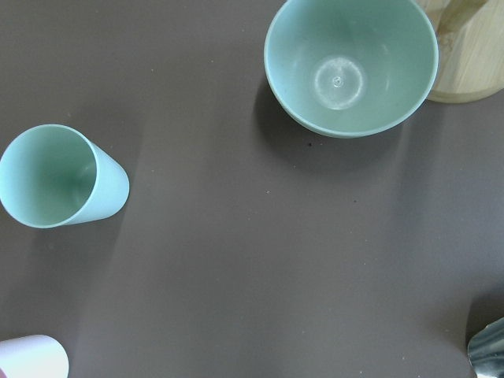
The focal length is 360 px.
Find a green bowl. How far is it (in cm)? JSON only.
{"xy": [350, 64], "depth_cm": 33.7}
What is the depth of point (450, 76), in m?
0.326
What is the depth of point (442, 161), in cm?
32.7
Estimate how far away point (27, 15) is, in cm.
37.2
